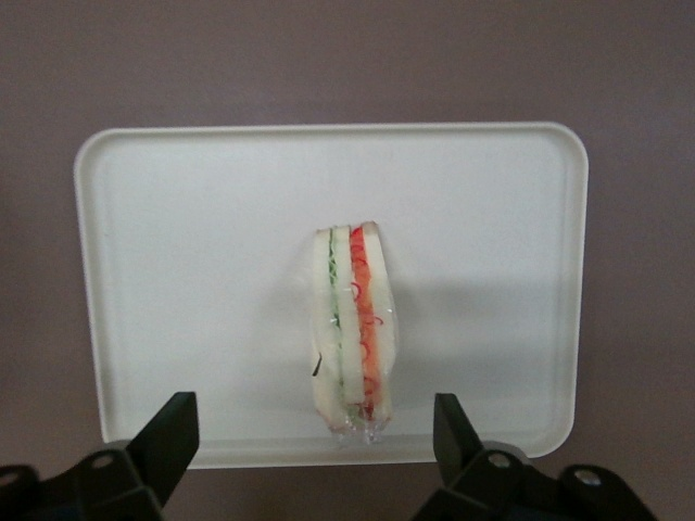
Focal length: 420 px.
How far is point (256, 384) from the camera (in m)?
0.334
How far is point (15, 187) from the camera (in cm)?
31.2
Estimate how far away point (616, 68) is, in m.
0.309
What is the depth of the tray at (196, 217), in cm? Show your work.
True span ≈ 38.4 cm
Opposite edges: (87, 300), (580, 291)
Span in pixels = sqrt((580 - 87)^2 + (300 - 291)^2) = 493 px
Depth = focal length * true span / span in pixels = 420 * 38.4 / 493 = 32.7 cm
